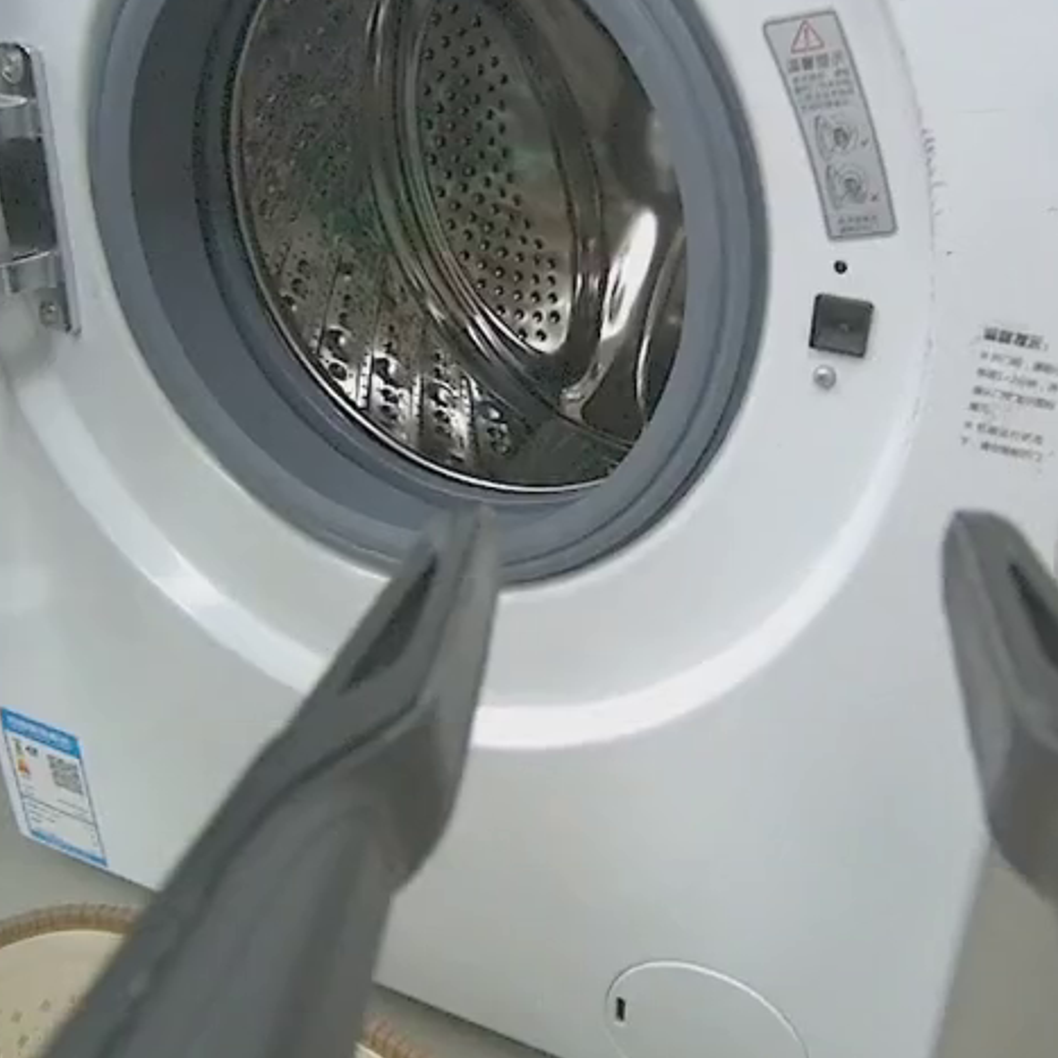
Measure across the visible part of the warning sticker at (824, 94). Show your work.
Real size ≈ 8.1 cm
Edges: (799, 14), (869, 236)
Size in pixels = √((869 - 799)² + (236 - 14)²) = 233 px
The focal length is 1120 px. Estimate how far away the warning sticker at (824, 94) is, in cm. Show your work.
Distance = focal length · real size / size in pixels = 1120 · 8.1 / 233 = 38.9 cm
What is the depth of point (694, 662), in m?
0.50
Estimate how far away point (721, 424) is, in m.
0.46
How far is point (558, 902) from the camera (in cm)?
58.0
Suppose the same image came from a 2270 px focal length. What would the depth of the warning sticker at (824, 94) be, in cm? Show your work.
Distance = focal length · real size / size in pixels = 2270 · 8.1 / 233 = 78.9 cm
